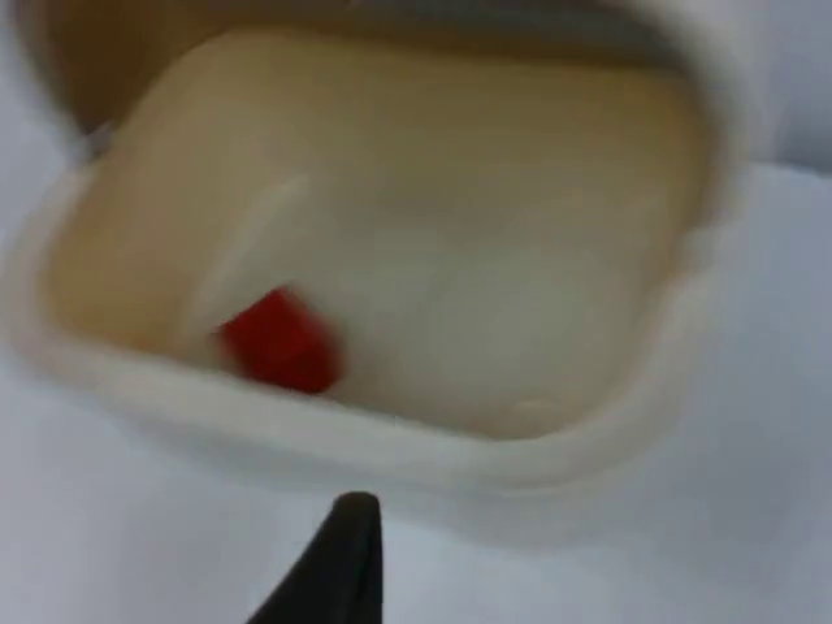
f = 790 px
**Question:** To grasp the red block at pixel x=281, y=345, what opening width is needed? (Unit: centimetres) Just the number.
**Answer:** 5.3

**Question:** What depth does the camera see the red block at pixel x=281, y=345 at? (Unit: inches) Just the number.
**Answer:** 18.1

